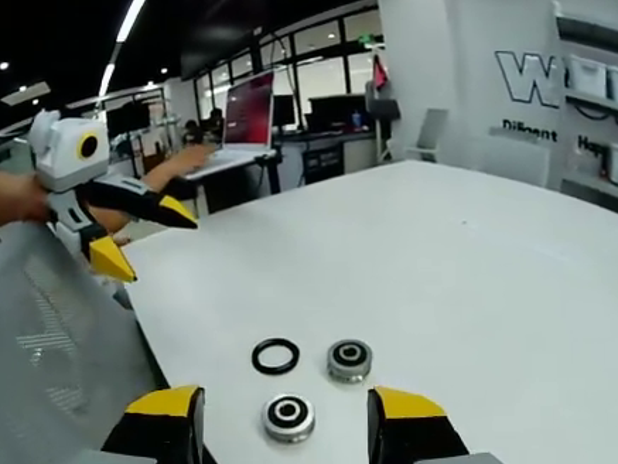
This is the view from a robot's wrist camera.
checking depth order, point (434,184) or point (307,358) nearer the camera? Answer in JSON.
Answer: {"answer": "point (307,358)"}
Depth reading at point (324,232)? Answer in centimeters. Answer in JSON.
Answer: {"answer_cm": 53.7}
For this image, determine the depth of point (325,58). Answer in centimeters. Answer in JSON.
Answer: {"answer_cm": 354.0}
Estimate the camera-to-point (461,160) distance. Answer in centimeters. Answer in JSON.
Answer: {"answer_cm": 196.1}
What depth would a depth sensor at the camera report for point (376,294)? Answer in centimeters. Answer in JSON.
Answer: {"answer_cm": 36.3}
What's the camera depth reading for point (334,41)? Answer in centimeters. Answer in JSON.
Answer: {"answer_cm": 333.2}
